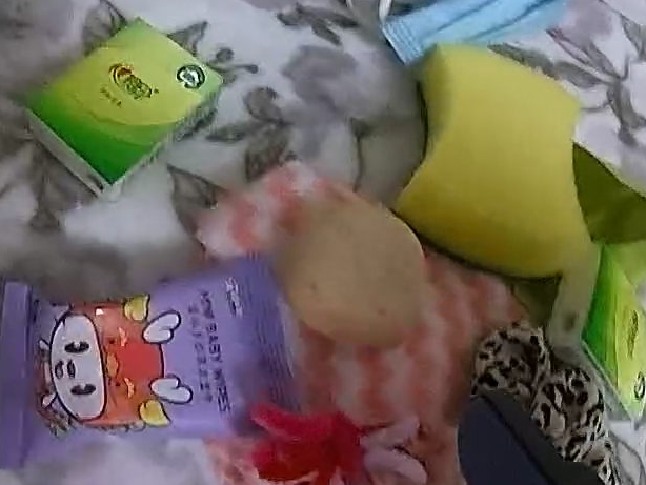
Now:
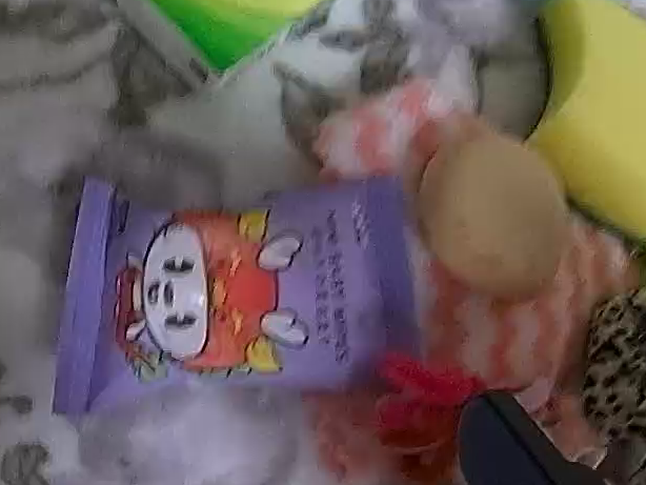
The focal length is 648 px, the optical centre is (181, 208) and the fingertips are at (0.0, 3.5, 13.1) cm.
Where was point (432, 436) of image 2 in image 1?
[302, 472]
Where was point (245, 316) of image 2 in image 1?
[136, 382]
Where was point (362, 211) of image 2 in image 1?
[236, 286]
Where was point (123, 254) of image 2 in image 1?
[36, 340]
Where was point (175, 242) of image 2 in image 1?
[72, 328]
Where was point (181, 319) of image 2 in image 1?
[83, 388]
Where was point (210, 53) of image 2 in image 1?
[101, 167]
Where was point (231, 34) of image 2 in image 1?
[118, 148]
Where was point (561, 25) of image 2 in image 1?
[434, 87]
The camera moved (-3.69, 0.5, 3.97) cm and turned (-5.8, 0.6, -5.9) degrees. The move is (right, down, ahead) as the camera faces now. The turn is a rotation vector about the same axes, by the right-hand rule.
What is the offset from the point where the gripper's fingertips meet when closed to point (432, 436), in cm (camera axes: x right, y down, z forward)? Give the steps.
In image 1: (302, 472)
Lens distortion: too large to triangulate
Depth by eye ≈ 15.0 cm
Right of the camera ≈ 6.4 cm
Down from the camera ≈ 5.9 cm
From the fingertips = (right, down, depth) − fingertips = (6.4, 5.9, 15.0) − (0.0, 3.5, 13.1) = (6.4, 2.4, 1.9) cm
Would closing now pinch that exact spot? no
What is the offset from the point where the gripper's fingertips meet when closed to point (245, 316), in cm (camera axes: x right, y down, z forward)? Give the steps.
In image 1: (136, 382)
Lens distortion: small
Without the rotation = (136, 382) rotated by (5.8, -0.6, 5.9) degrees = (116, 308)
Shift in x = 116 − 245 = -129 px
Pixels from centre = 116 − 181 = -65 px
Depth = (focal length × move right − pixels from centre × move ahead) / shift = (648 × (-3.69) − (-65) × 3.97) / (-129) = (-2391.12 − (-258.05)) / (-129) = -2133.07 / (-129) = 16.5 cm
Right of the camera = (x − centre x) × depth / focal length = (245 − 181) × 16.5 / 648 = 1.6 cm
Down from the camera = (y − centre y) × depth / focal length = (316 − 208) × 16.5 / 648 = 2.8 cm
From the fingertips = (right, down, depth) − fingertips = (1.6, 2.8, 16.5) − (0.0, 3.5, 13.1) = (1.6, -0.7, 3.4) cm
Would closing now pinch that exact spot? no
